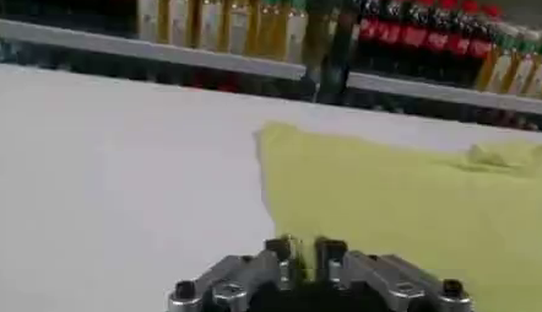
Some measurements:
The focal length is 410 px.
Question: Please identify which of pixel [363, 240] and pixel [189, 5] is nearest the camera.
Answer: pixel [363, 240]

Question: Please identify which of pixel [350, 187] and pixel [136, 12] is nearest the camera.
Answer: pixel [350, 187]

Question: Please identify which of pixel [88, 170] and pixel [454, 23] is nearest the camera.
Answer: pixel [88, 170]

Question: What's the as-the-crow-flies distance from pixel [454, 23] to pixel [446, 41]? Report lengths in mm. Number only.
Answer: 49

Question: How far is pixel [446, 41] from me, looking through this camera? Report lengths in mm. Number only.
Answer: 1114

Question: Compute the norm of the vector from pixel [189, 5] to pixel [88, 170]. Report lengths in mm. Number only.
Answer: 769

